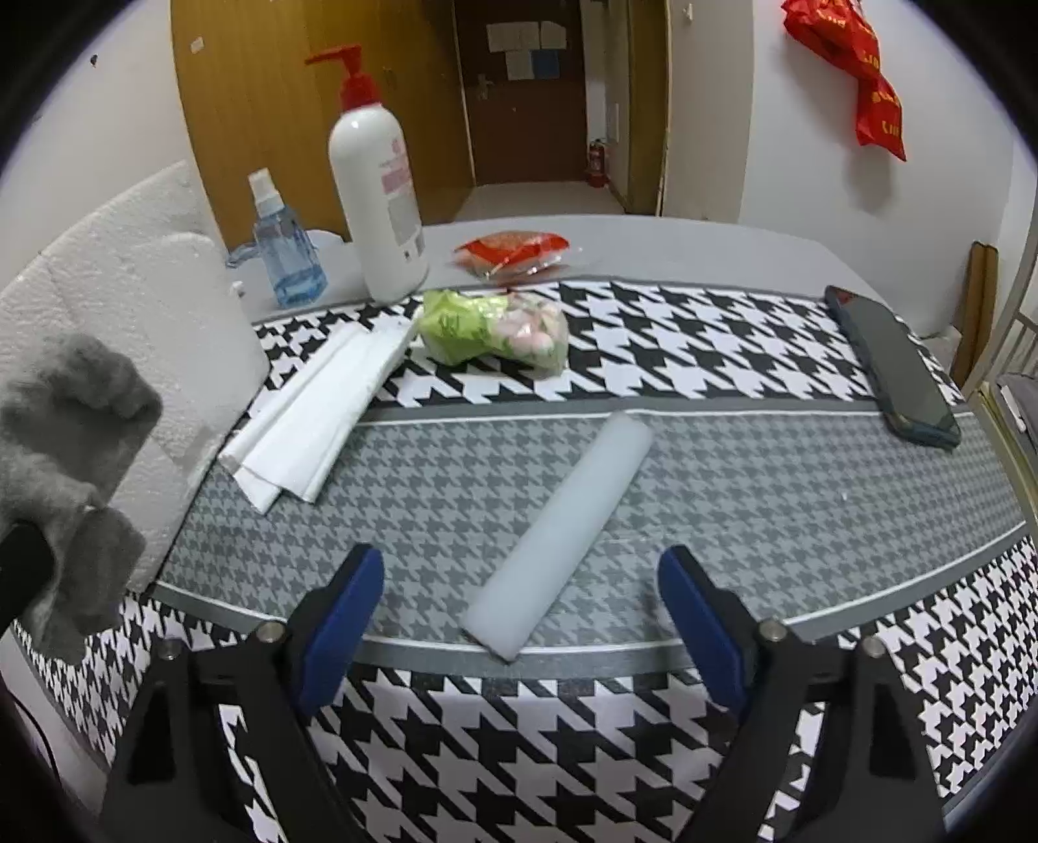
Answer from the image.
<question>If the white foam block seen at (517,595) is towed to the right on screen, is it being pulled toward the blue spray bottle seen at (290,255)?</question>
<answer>No</answer>
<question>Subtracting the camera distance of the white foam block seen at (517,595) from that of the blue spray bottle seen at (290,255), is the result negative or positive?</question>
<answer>Positive</answer>
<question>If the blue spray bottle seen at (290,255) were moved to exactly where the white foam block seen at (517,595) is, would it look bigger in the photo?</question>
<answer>Yes</answer>
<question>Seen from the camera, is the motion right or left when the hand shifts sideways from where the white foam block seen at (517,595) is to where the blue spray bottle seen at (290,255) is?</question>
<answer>Left</answer>
